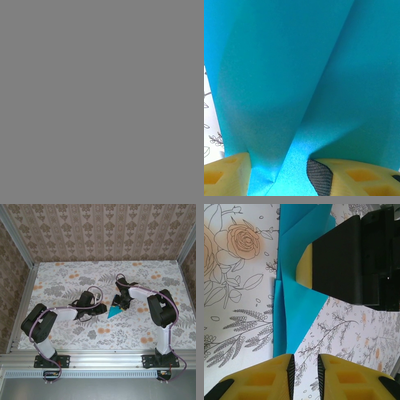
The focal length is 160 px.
Is the paper near [287, 81] within a radius of 7 centimeters around the gripper fingertips?
yes
